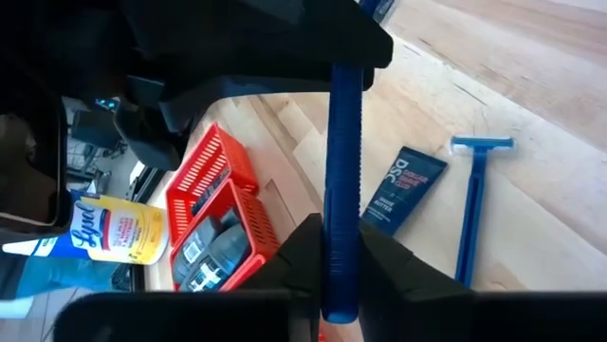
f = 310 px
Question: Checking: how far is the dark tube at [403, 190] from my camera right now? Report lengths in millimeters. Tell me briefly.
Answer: From where the picture was taken, the dark tube at [403, 190] is about 254 mm away.

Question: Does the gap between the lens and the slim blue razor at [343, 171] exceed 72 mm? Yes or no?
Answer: Yes.

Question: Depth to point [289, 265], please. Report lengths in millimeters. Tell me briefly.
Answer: The range from the camera to point [289, 265] is 69 mm.

